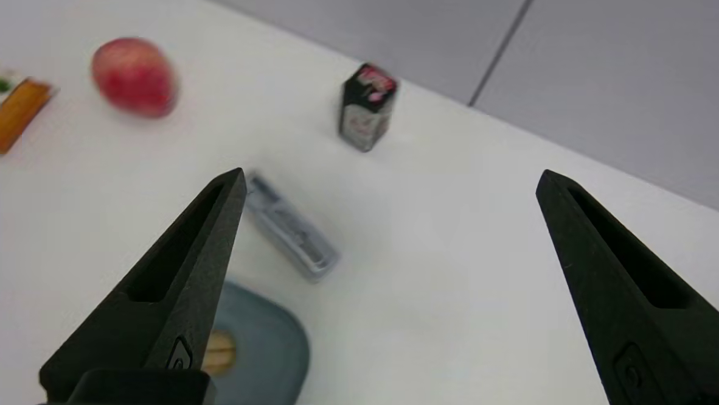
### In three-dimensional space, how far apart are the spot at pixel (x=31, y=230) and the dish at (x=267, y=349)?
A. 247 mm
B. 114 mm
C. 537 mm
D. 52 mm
A

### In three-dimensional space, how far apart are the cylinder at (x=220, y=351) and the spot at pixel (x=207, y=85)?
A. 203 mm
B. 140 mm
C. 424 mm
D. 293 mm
D

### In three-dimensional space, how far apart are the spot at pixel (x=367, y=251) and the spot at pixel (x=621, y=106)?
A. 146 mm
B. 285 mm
B

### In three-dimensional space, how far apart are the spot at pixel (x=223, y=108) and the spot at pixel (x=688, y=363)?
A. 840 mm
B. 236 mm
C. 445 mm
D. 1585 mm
C

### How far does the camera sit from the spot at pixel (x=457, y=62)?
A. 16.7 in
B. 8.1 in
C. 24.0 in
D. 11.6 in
A

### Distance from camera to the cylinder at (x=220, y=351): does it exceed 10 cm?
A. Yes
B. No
A

